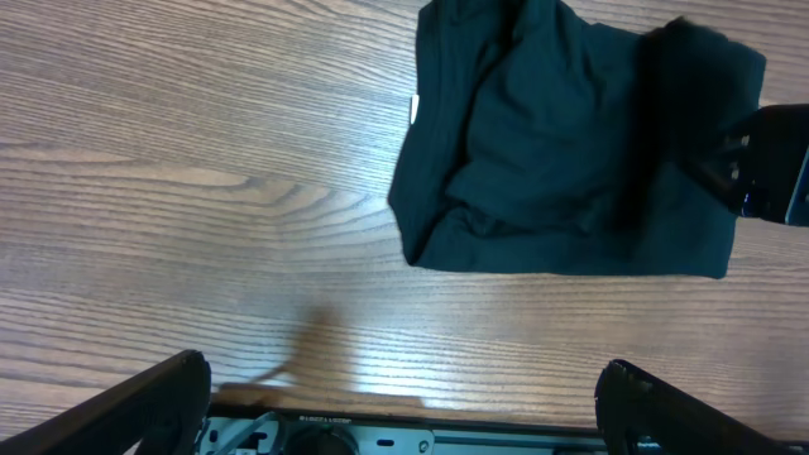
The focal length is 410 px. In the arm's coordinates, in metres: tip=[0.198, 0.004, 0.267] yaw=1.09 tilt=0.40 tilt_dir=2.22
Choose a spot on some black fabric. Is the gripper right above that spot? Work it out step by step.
Black fabric: at (540, 187)
Where the gripper would land: (350, 235)
Offset right in the picture ~ 0.172 m
Offset up in the picture ~ 0.045 m
Picture right, in the arm's axes = (cos(yaw), sin(yaw)) = (cos(1.09), sin(1.09)) = (0.462, 0.887)
Picture up, in the arm's axes = (-sin(yaw), cos(yaw)) = (-0.887, 0.462)
Move = offset right * picture right + offset up * picture up = 0.172 * (0.462, 0.887) + 0.045 * (-0.887, 0.462) = (0.040, 0.173) m
New position = tip + move = (0.198, 0.004) + (0.040, 0.173) = (0.238, 0.177) m
Distance to move = sqrt(0.040**2 + 0.173**2) = 0.178 m
Lined up (within 0.02 m)? 0.178 >= 0.02, so no
